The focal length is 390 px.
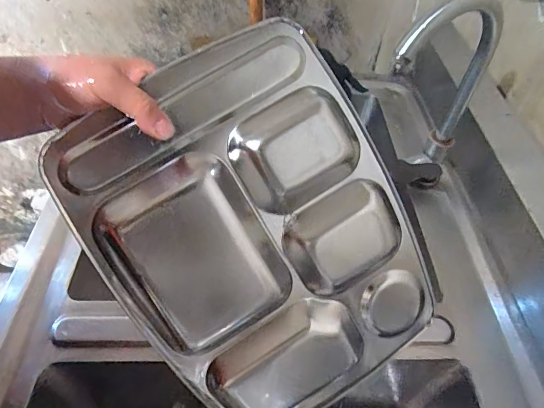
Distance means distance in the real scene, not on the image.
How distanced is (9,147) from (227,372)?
41.84 inches

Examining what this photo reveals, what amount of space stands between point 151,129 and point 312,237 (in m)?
0.163

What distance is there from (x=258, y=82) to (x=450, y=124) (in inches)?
15.91

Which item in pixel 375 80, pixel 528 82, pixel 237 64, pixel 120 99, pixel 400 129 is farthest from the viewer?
pixel 375 80

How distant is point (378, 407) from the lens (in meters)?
0.648

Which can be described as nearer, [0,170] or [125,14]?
[125,14]

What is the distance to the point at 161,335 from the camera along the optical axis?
351 millimetres

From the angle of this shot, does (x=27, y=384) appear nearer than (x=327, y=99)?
No

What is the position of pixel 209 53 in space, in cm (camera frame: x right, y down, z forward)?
(-5.0, -12.3, 32.5)

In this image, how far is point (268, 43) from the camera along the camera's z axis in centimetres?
33.1

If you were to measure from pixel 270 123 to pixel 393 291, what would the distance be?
369mm

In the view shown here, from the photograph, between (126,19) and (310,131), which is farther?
(126,19)

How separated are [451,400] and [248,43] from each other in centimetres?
60.3

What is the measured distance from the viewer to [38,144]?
3.635ft

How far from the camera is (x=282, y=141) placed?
33.1 cm

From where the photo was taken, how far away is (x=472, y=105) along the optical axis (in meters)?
0.699

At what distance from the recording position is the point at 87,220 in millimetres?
348

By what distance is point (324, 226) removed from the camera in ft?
1.164

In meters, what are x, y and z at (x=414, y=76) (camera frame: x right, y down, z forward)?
(0.321, -0.285, 0.876)

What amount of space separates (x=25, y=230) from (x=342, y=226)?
143.4 centimetres

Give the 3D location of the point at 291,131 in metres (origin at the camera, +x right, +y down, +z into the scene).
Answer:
(0.018, -0.061, 0.330)

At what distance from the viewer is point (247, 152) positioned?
0.337m

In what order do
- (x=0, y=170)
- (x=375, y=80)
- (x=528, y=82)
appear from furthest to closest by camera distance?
(x=0, y=170)
(x=375, y=80)
(x=528, y=82)
